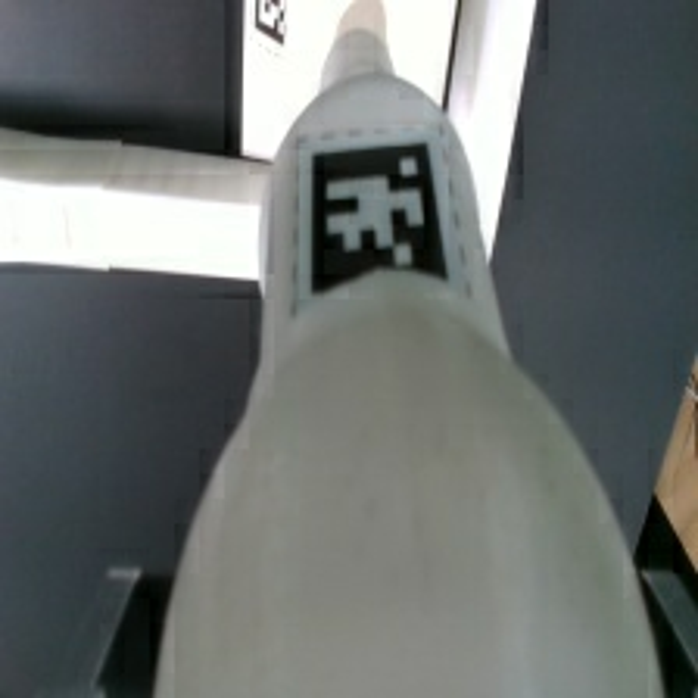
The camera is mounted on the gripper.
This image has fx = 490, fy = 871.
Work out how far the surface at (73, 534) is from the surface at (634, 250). It's about 339 millimeters.
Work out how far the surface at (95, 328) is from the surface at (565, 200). It's about 251 millimeters.
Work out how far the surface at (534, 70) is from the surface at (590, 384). It's about 127 millimeters.
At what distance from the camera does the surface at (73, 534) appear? The depth is 290 millimeters.
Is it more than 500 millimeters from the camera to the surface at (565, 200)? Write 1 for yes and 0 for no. 0
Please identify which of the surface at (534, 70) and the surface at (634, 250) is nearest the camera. The surface at (534, 70) sits closer.
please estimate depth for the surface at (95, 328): 254 millimeters from the camera.
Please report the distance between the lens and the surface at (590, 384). Roughly 310 millimeters.
